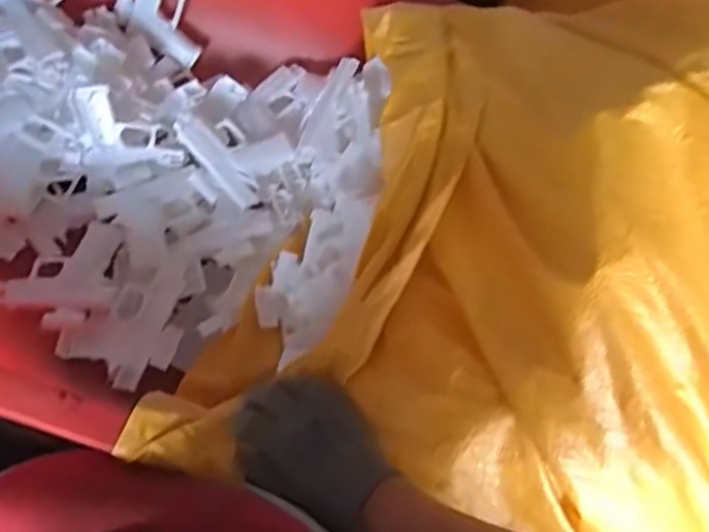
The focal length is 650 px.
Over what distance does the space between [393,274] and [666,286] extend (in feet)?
0.670

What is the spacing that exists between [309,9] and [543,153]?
489 millimetres

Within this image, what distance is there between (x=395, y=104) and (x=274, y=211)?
23.7 cm

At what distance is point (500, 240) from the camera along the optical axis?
520 millimetres

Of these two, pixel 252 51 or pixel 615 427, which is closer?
pixel 615 427

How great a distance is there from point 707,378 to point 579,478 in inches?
4.79

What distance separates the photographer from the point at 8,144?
0.724 meters

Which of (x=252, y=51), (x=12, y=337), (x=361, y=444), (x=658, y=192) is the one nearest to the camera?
(x=658, y=192)

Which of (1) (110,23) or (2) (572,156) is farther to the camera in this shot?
(1) (110,23)

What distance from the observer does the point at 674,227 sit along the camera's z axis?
0.481 metres

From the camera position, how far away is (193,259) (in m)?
0.747

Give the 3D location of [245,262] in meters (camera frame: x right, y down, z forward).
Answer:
(-0.132, -0.006, 0.767)

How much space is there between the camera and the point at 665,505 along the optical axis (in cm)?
51.9

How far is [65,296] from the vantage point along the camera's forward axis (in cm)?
72.0

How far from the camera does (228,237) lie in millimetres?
766

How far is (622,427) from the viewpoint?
506 mm

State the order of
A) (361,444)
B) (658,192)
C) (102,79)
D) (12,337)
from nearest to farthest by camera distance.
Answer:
(658,192)
(361,444)
(12,337)
(102,79)

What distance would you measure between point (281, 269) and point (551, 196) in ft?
1.015

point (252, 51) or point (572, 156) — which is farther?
point (252, 51)

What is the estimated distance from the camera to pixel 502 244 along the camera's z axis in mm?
519

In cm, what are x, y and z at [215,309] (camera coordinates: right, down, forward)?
(-15.9, 4.7, 73.4)

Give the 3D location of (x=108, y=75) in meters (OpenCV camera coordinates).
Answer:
(-0.307, -0.238, 0.772)

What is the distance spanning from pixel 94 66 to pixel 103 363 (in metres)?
0.363
